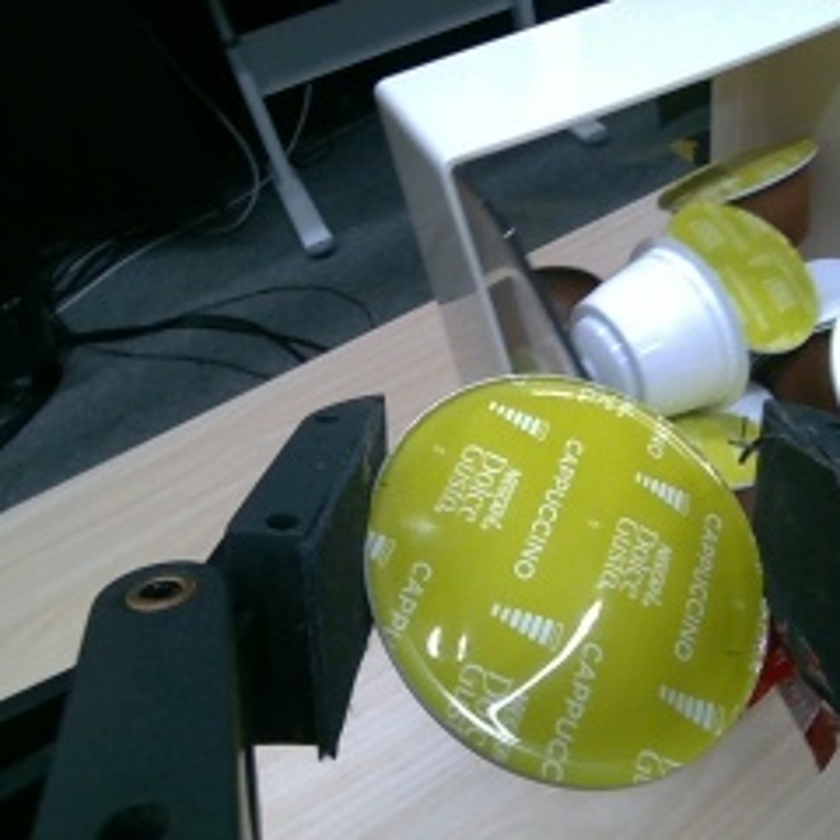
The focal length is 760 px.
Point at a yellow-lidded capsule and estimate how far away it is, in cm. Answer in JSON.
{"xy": [565, 586], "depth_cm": 8.9}
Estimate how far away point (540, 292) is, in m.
0.18
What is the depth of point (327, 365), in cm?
53.9
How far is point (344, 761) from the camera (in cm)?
34.7
